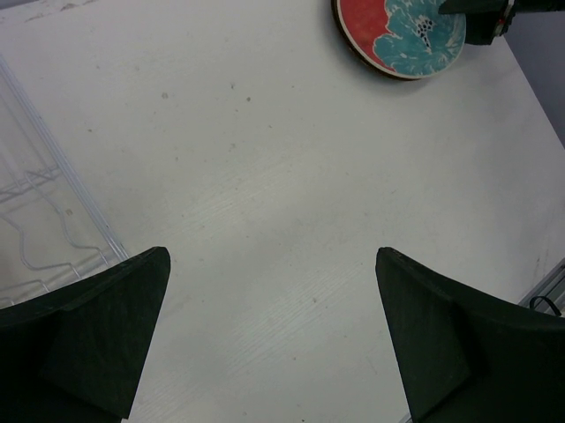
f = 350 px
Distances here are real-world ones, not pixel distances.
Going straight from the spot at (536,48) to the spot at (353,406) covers 72 centimetres.
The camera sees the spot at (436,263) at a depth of 53 centimetres.
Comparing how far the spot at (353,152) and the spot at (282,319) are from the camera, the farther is the spot at (353,152).
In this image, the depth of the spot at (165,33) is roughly 44 centimetres.
